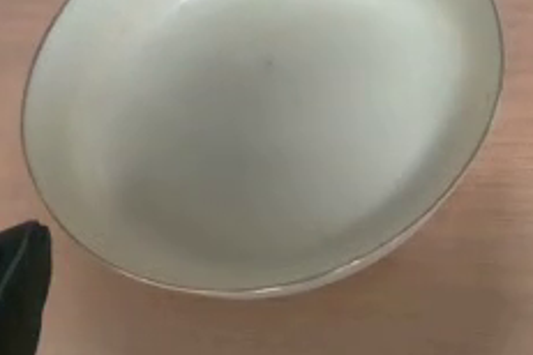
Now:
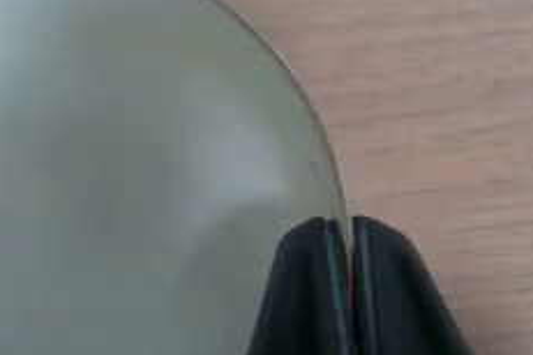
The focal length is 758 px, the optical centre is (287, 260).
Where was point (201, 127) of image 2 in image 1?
[398, 61]
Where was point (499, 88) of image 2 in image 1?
out of view
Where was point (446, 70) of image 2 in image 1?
out of view
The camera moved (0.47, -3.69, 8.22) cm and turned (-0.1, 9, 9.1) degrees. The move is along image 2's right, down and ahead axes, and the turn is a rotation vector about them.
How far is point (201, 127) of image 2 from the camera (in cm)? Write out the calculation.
Same point in image 1: (398, 61)
Lens distortion: small
Without the rotation = (398, 61) rotated by (0.1, -9, -9.1) degrees = (246, 55)
Parallax in y = 55 - 127 = -72 px
Pixels from centre = 55 - 260 = -205 px
Depth = (focal length × move down - pixels from centre × move ahead) / parallax = (758 × (-3.69) - (-205) × 8.22) / (-72) = (-2797.02 - (-1685.1)) / (-72) = -1111.92 / (-72) = 15.4 cm
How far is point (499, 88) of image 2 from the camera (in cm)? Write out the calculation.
Same point in image 1: out of view, so can't triangulate
Depth by eye ≈ 15.6 cm
